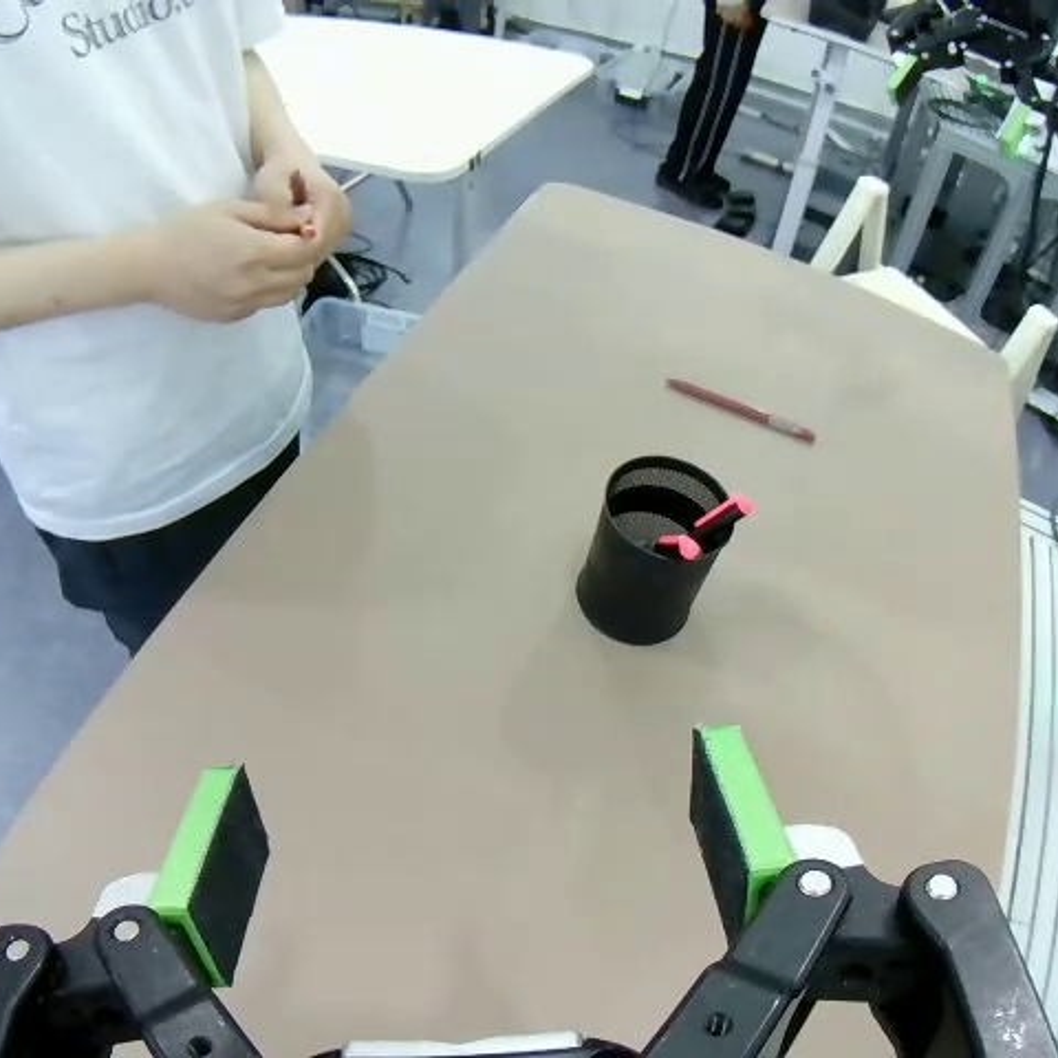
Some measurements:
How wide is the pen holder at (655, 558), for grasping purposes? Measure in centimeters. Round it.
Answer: I'd say 7 centimeters.
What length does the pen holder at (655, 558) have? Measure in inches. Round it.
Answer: It's 5 inches long.
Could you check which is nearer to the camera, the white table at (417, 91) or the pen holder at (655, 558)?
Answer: Closer: the pen holder
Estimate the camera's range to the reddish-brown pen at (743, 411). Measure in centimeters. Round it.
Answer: Approximately 67 centimeters.
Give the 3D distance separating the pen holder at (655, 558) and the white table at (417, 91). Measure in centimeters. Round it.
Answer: About 96 centimeters.
